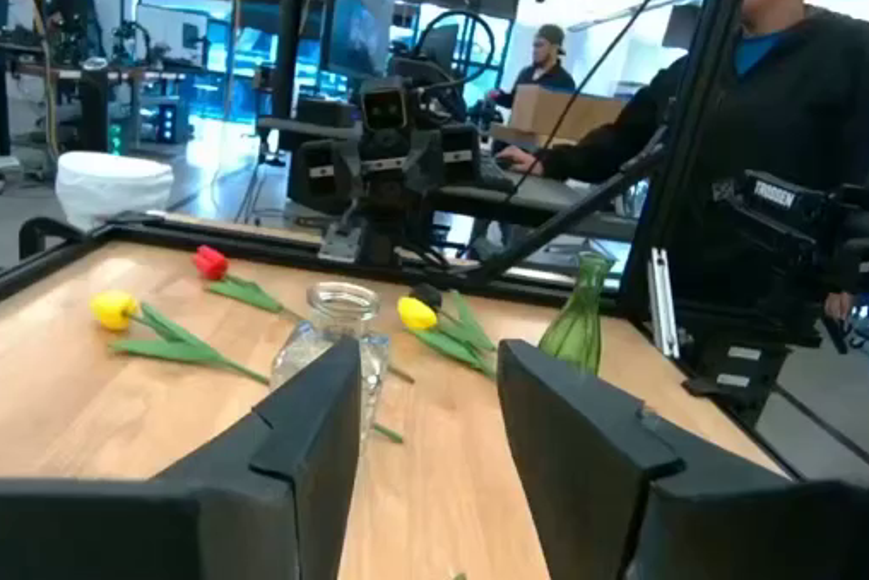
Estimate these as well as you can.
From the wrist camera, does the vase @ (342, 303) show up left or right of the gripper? Left.
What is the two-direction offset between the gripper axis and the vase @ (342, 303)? Left 3.3 centimetres, down 7.6 centimetres.
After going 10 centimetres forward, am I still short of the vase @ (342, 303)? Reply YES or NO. YES.
